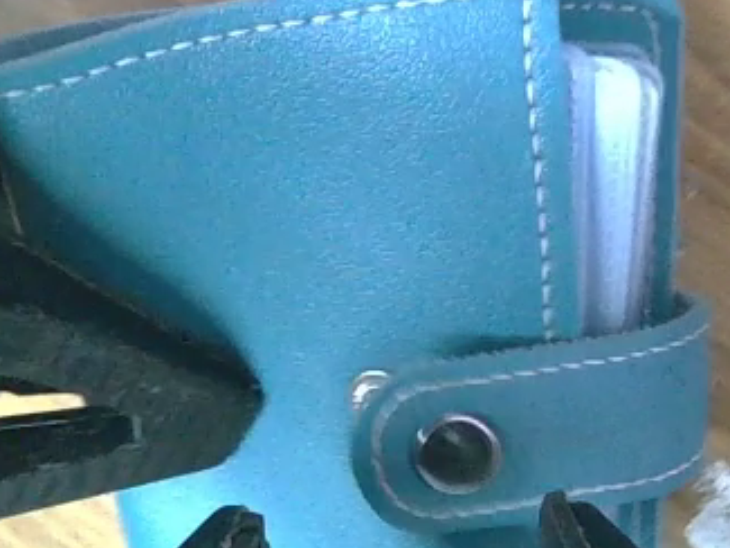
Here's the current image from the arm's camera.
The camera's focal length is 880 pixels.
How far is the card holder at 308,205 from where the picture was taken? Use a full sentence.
The camera sees the card holder at 308,205 at a depth of 10.2 cm.

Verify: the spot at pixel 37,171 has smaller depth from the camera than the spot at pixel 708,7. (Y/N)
Y

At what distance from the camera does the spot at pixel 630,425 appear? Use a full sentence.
The range from the camera to the spot at pixel 630,425 is 10.6 cm.

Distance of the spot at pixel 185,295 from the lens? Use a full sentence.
Along the camera's viewing axis, the spot at pixel 185,295 is 11.0 cm out.

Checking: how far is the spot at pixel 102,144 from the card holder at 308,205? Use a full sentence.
The direct distance between the spot at pixel 102,144 and the card holder at 308,205 works out to 2.4 cm.

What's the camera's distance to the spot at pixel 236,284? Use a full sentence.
From where the picture was taken, the spot at pixel 236,284 is about 10.9 cm away.

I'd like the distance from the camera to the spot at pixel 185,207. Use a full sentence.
The spot at pixel 185,207 is at a depth of 10.2 cm.

